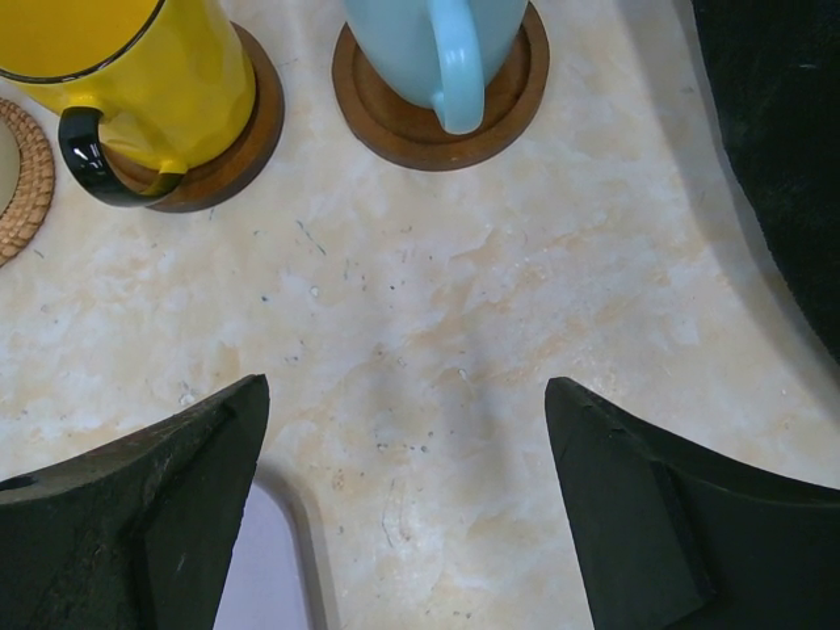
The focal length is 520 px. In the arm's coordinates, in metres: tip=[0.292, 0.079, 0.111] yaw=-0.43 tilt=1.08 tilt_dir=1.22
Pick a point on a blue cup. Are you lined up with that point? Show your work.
Blue cup: pixel (439, 33)
Going straight down, the gripper lands at: (437, 402)
Gap right in the image: about 0.010 m
Gap up in the image: about 0.107 m
Image right, in the arm's axes = (cos(yaw), sin(yaw)) = (cos(-0.43), sin(-0.43)) = (0.909, -0.417)
Image up, in the arm's axes = (-sin(yaw), cos(yaw)) = (0.417, 0.909)
Move = gap right * image right + gap up * image up = 0.010 * (0.909, -0.417) + 0.107 * (0.417, 0.909) = (0.054, 0.093) m
Goal = tip + move = (0.292, 0.079) + (0.054, 0.093) = (0.346, 0.172) m
Distance to move = sqrt(0.054^2 + 0.093^2) = 0.108 m
Lined up (within 0.02 m)? 0.108 >= 0.02, so no
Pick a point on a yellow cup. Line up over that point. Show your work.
Yellow cup: pixel (147, 79)
Going straight down, the gripper lands at: (437, 402)
Gap right in the image: about -0.103 m
Gap up in the image: about 0.117 m
Image right, in the arm's axes = (cos(yaw), sin(yaw)) = (cos(-0.43), sin(-0.43)) = (0.909, -0.417)
Image up, in the arm's axes = (-sin(yaw), cos(yaw)) = (0.417, 0.909)
Move = gap right * image right + gap up * image up = -0.103 * (0.909, -0.417) + 0.117 * (0.417, 0.909) = (-0.045, 0.149) m
Goal = tip + move = (0.292, 0.079) + (-0.045, 0.149) = (0.247, 0.228) m
Distance to move = sqrt((-0.045)^2 + 0.149^2) = 0.156 m
Lined up already (within 0.02 m)? 0.156 >= 0.02, so no
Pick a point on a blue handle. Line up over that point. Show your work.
Blue handle: pixel (460, 101)
Going straight down, the gripper lands at: (437, 402)
Gap right in the image: about 0.016 m
Gap up in the image: about 0.091 m
Image right, in the arm's axes = (cos(yaw), sin(yaw)) = (cos(-0.43), sin(-0.43)) = (0.909, -0.417)
Image up, in the arm's axes = (-sin(yaw), cos(yaw)) = (0.417, 0.909)
Move = gap right * image right + gap up * image up = 0.016 * (0.909, -0.417) + 0.091 * (0.417, 0.909) = (0.052, 0.076) m
Goal = tip + move = (0.292, 0.079) + (0.052, 0.076) = (0.344, 0.155) m
Distance to move = sqrt(0.052^2 + 0.076^2) = 0.092 m
Lined up already (within 0.02 m)? 0.092 >= 0.02, so no
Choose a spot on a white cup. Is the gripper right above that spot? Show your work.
White cup: pixel (9, 173)
Going straight down, the gripper lands at: (437, 402)
Gap right in the image: about -0.230 m
Gap up in the image: about 0.119 m
Image right, in the arm's axes = (cos(yaw), sin(yaw)) = (cos(-0.43), sin(-0.43)) = (0.909, -0.417)
Image up, in the arm's axes = (-sin(yaw), cos(yaw)) = (0.417, 0.909)
Move = gap right * image right + gap up * image up = -0.230 * (0.909, -0.417) + 0.119 * (0.417, 0.909) = (-0.159, 0.204) m
Goal = tip + move = (0.292, 0.079) + (-0.159, 0.204) = (0.133, 0.283) m
Distance to move = sqrt((-0.159)^2 + 0.204^2) = 0.259 m
Lined up (within 0.02 m)? 0.259 >= 0.02, so no
